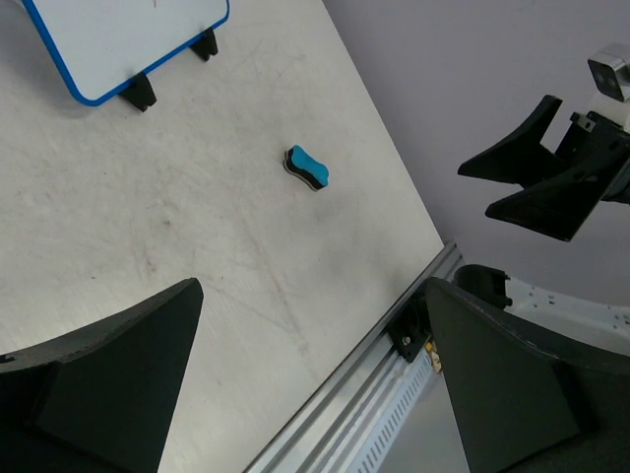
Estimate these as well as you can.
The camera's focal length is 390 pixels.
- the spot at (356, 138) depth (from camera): 73 cm
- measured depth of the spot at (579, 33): 66 cm
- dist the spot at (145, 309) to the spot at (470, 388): 9 cm
